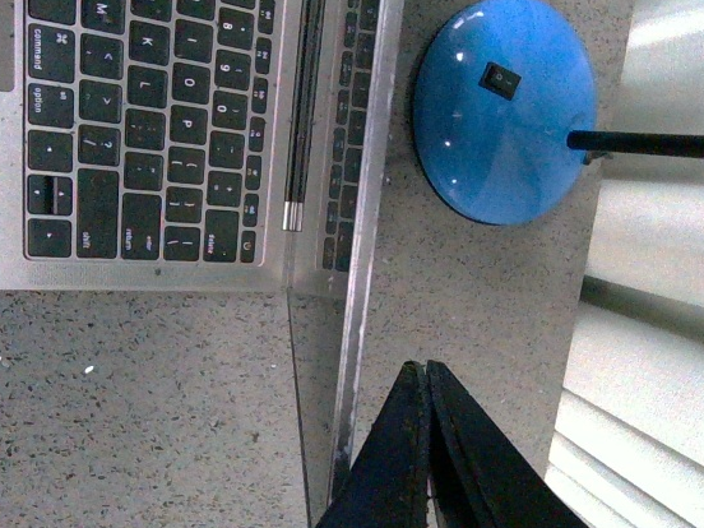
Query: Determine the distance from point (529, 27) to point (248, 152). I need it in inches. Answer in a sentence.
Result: A straight line from point (529, 27) to point (248, 152) would be 7.3 inches long.
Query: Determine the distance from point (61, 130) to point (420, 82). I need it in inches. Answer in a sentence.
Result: A straight line from point (61, 130) to point (420, 82) would be 7.3 inches long.
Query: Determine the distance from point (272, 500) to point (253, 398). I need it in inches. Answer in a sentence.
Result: A straight line from point (272, 500) to point (253, 398) would be 2.8 inches long.
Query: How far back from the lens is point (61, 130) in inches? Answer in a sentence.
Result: Seen from the camera, point (61, 130) lies at a depth of 8.8 inches.
